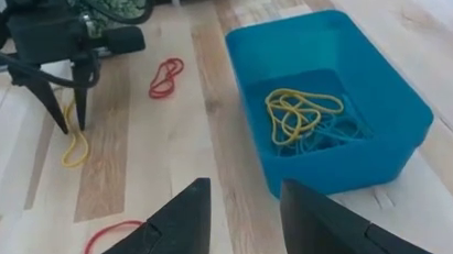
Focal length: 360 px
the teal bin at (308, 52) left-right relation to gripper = right
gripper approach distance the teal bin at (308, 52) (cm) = 30.7
